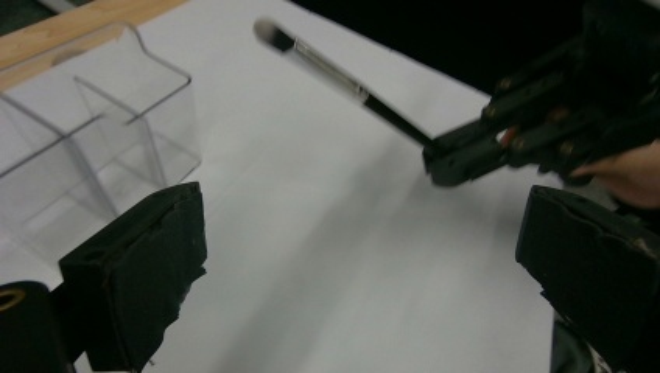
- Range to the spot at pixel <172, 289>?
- 7.5 cm.
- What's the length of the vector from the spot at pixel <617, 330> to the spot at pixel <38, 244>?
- 25.2 cm.
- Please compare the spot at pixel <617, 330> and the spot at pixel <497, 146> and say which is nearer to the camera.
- The spot at pixel <617, 330>.
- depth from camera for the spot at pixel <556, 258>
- 7.6 cm.
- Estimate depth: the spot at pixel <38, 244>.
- 18.9 cm.
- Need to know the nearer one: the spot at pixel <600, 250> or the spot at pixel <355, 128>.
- The spot at pixel <600, 250>.
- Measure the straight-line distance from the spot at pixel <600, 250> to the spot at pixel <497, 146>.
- 13.2 cm.
